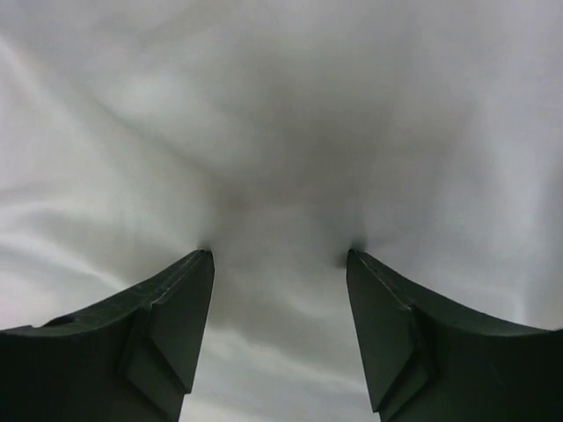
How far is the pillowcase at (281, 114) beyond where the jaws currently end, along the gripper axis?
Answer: Estimated 12 millimeters.
